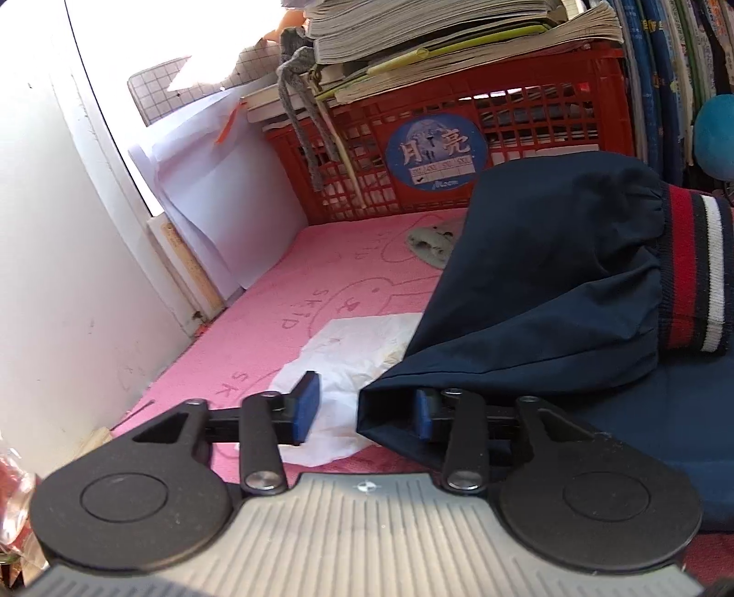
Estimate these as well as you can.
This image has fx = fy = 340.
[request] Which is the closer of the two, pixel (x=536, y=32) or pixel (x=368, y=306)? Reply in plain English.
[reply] It looks like pixel (x=536, y=32) is nearer.
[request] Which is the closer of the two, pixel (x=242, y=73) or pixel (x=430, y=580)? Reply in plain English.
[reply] It looks like pixel (x=430, y=580) is nearer.
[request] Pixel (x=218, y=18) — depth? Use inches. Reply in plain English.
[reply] About 12.4 inches.
